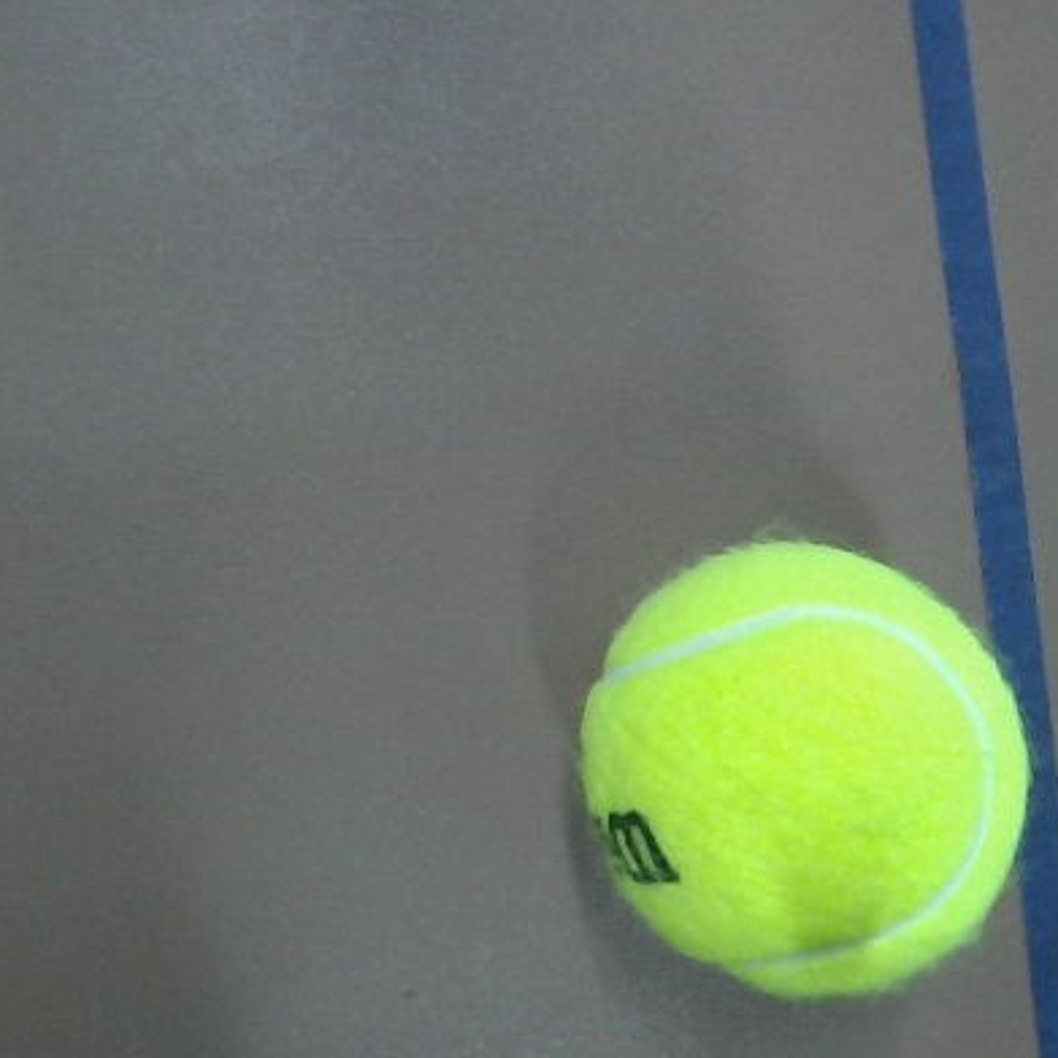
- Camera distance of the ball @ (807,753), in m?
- About 0.169 metres from the camera.
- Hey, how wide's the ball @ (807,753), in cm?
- Around 6.3 centimetres across.
